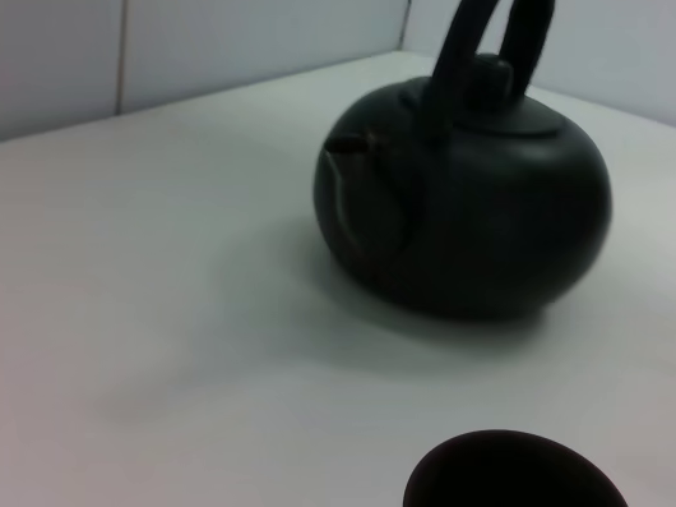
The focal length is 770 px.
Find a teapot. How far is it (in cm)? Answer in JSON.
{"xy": [464, 215], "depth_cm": 30.5}
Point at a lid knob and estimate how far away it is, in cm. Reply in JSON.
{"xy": [492, 73], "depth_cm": 33.0}
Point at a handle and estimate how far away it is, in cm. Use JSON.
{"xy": [532, 7], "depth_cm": 35.7}
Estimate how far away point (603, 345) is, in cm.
34.6
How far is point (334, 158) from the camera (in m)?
0.270
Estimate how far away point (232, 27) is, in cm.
58.5
